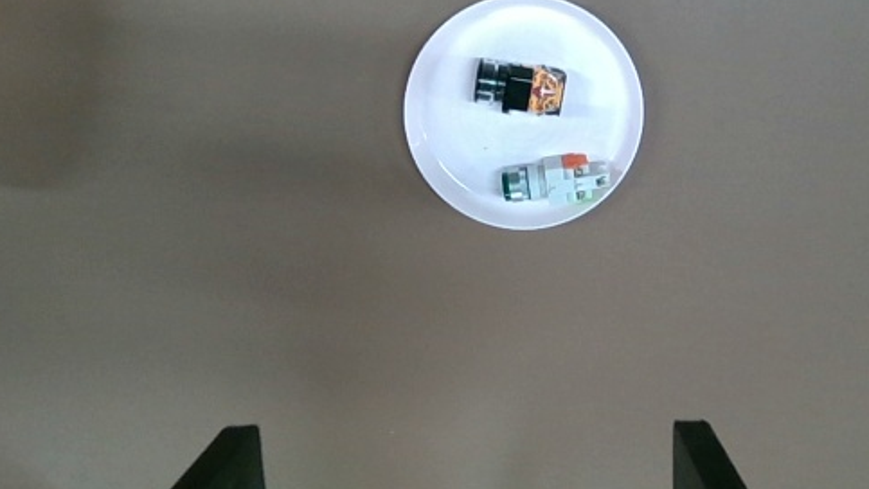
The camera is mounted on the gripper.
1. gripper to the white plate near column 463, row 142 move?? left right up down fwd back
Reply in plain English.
2.5cm to the left, 4.5cm up and 40.1cm forward in the gripper frame.
